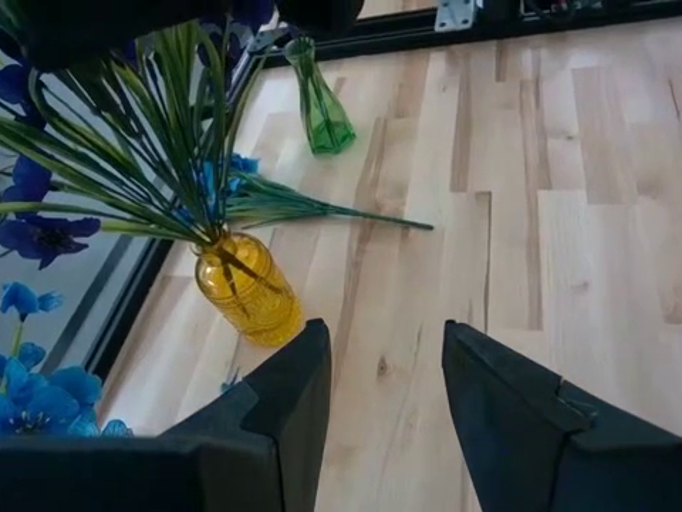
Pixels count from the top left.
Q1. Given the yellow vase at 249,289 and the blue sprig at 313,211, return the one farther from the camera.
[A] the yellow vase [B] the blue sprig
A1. B

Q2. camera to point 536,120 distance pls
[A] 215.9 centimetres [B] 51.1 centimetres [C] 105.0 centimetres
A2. B

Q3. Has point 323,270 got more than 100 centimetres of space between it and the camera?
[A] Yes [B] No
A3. B

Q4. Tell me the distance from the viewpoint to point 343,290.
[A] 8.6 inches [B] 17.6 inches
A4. B

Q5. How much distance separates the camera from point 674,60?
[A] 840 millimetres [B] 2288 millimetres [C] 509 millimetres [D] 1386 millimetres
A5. C

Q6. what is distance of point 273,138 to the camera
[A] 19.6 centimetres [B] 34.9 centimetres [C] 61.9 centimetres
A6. C

